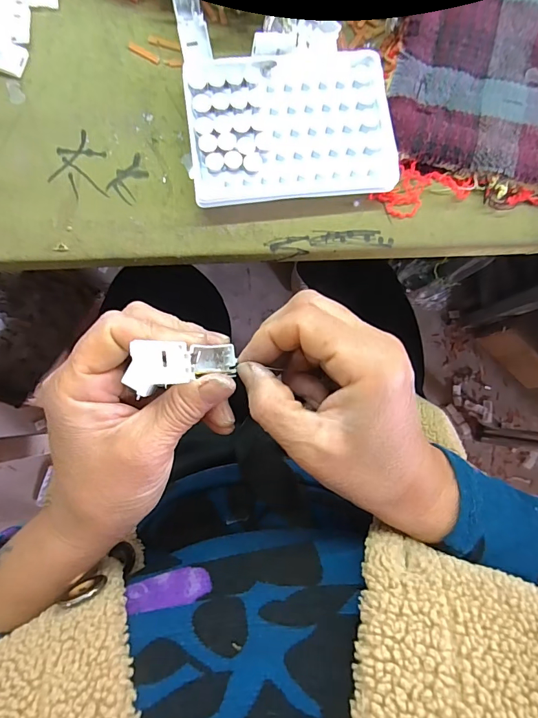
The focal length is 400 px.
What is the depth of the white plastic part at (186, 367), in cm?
19.9
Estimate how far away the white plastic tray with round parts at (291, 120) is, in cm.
26.3
